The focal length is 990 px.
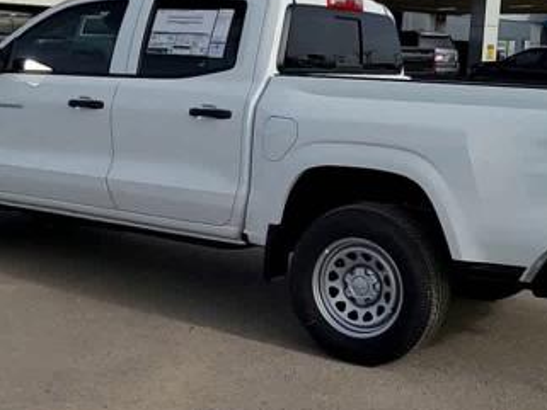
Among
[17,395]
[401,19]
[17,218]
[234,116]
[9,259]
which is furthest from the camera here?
[401,19]

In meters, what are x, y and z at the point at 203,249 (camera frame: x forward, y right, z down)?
(7.50, -0.53, 0.34)

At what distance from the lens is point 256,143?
5156 mm

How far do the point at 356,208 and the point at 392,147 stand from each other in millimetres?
389

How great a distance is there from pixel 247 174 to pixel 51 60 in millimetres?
1801

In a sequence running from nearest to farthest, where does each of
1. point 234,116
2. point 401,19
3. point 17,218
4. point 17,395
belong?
point 17,395 < point 234,116 < point 17,218 < point 401,19

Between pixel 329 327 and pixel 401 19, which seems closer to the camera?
pixel 329 327

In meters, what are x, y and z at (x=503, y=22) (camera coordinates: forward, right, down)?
(49.24, 11.56, -9.16)

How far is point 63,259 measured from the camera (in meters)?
6.96

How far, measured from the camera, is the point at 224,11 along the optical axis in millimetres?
5573

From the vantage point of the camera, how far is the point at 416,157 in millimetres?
4630

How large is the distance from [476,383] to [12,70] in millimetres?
3490

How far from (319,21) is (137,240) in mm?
2711

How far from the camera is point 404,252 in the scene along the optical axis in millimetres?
4708

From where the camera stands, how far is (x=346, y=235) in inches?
193

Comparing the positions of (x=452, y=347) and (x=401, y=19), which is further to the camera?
(x=401, y=19)

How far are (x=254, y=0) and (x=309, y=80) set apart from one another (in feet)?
2.43

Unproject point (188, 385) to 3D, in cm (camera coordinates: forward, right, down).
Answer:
(457, -39, 83)

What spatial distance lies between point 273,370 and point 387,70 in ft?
7.85

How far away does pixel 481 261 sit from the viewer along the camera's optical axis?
4.57m

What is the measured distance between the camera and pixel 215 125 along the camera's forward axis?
5300 millimetres

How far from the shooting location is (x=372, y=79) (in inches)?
189
